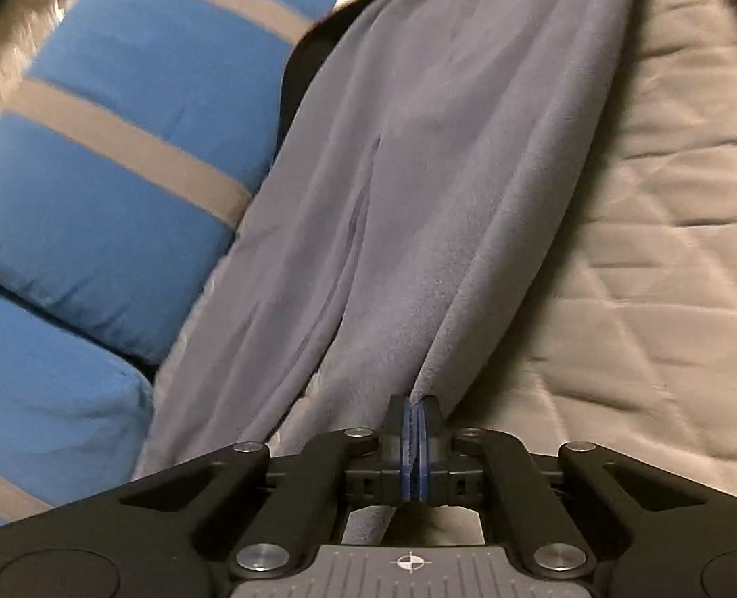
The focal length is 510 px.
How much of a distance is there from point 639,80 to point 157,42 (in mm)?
490

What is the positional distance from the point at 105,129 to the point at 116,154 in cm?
3.3

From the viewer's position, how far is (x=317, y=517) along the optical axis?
73mm

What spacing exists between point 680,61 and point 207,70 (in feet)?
1.535

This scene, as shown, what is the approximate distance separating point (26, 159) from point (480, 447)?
544mm

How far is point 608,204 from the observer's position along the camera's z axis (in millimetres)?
195

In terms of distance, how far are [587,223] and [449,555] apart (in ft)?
0.577

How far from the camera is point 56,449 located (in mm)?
429

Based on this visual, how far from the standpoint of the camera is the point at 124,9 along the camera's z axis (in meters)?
0.464

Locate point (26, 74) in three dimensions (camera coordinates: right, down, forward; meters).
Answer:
(-0.407, -0.257, 0.447)

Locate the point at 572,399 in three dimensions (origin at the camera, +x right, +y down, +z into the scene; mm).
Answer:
(74, 37, 171)

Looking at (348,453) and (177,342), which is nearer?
(348,453)

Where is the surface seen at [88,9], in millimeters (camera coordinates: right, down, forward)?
(-338, -337, 457)

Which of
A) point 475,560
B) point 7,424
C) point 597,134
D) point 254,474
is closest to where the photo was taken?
point 475,560

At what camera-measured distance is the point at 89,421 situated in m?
0.449

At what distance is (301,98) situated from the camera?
48.2cm

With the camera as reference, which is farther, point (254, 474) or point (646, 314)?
point (646, 314)

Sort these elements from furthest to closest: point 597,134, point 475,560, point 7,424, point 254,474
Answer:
point 7,424 → point 597,134 → point 254,474 → point 475,560

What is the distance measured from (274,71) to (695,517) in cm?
56.8

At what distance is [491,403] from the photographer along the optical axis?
196 millimetres

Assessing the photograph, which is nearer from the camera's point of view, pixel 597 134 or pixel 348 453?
pixel 348 453

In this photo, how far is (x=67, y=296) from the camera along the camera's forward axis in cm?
45.7

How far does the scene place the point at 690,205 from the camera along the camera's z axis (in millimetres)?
166
